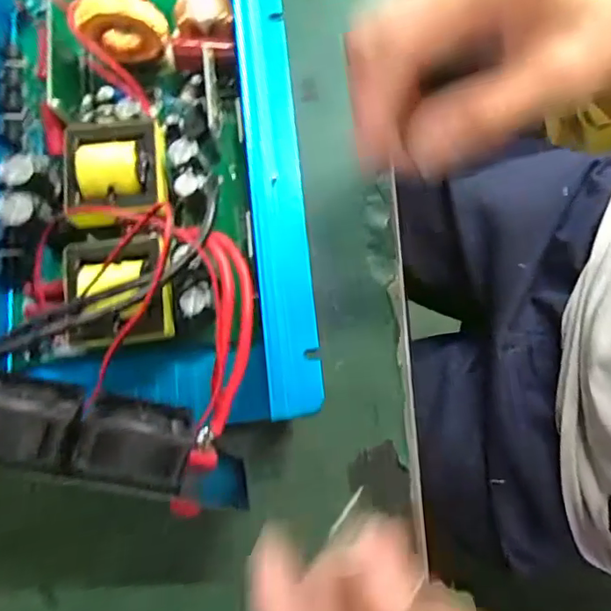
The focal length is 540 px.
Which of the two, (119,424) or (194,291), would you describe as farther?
(194,291)

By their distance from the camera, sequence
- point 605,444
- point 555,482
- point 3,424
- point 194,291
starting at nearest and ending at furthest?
1. point 3,424
2. point 194,291
3. point 605,444
4. point 555,482

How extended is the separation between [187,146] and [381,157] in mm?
106

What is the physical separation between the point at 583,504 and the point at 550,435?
5.5cm

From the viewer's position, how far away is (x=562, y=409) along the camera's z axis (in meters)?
0.391

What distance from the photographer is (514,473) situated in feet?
1.383

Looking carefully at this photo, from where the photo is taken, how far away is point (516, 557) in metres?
0.440

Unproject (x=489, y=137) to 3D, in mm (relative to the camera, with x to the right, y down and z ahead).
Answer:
(70, -64, 194)

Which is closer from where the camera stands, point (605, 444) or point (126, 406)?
point (126, 406)

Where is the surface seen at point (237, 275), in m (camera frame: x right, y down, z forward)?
(-0.030, -0.015, 0.255)

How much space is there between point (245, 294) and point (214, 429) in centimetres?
6.2

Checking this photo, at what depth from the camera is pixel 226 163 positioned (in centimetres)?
28.7

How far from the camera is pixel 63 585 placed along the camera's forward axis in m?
0.274

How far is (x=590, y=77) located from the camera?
0.188 meters

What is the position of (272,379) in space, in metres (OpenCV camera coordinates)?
(-0.015, 0.037, 0.278)

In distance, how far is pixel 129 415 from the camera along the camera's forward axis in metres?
0.216

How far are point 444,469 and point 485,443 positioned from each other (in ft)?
0.128

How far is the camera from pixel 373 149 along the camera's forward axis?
0.203 metres

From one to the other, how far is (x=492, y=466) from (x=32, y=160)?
1.237ft

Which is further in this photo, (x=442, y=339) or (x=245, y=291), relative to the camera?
(x=442, y=339)

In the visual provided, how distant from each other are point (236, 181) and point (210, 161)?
0.017 metres

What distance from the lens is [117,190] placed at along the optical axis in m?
0.258

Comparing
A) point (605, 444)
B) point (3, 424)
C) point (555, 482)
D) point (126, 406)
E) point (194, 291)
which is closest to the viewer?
point (3, 424)
